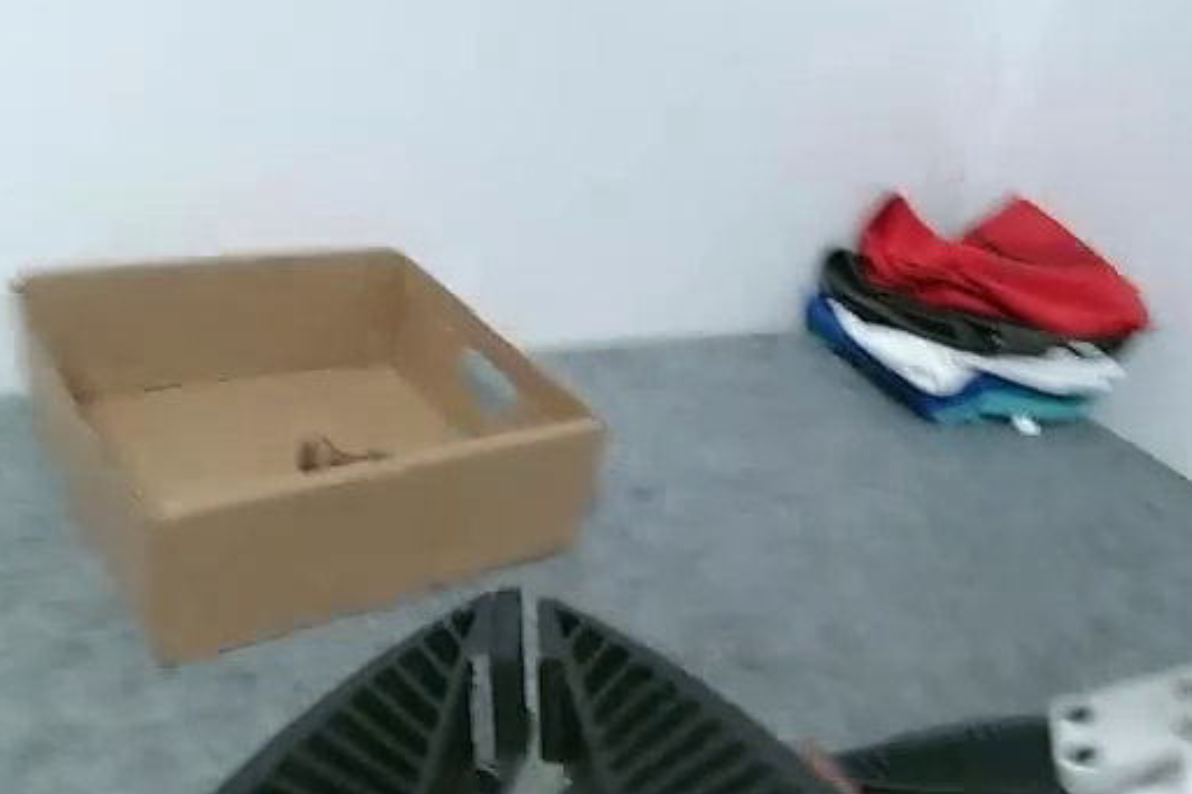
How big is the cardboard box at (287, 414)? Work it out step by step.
True size ≈ 20.2 cm
Edges: (67, 479), (514, 349)
Apparent size = √((514 - 67)² + (479 - 349)²) = 466 px
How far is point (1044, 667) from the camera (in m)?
0.485
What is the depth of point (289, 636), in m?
0.400
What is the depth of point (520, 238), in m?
0.613
